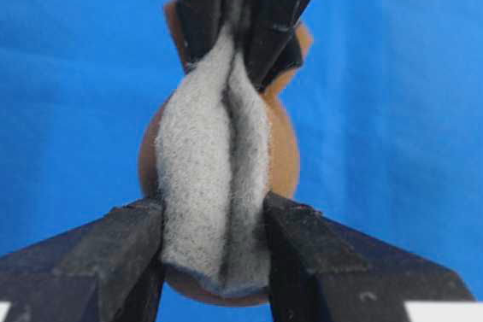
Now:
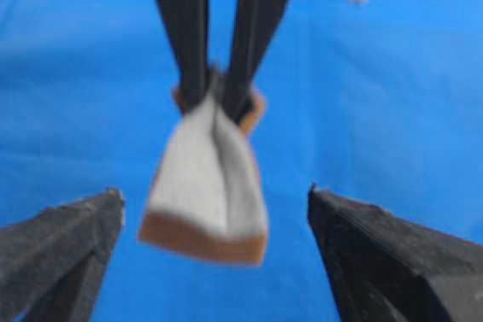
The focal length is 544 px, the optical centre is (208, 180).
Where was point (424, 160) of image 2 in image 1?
[478, 97]
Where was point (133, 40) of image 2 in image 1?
out of view
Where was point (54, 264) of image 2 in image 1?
on the gripper
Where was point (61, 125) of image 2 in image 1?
[30, 12]
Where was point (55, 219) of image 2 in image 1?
on the gripper
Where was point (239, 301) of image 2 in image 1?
hidden
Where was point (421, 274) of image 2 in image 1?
on the gripper
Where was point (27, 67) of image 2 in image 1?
out of view
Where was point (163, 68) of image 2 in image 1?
out of view
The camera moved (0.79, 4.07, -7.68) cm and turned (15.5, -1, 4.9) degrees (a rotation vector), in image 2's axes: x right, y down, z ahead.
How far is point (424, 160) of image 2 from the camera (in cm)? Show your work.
Same point in image 1: (478, 97)
Lens distortion: small
Without the rotation = (478, 97) rotated by (-15.5, 1, -4.9) degrees = (485, 222)
Shift in y = 222 - 160 = 62 px
Pixels from centre = 222 - 180 = 42 px
Depth = (focal length * move down - pixels from centre * move ahead) / shift = (544 * 4.07 - 42 * (-7.68)) / 62 = (2214.08 - (-322.56)) / 62 = 2536.64 / 62 = 40.9 cm
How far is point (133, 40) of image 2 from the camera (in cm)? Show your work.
Same point in image 1: out of view, so can't triangulate
Depth by eye ≈ 45.4 cm
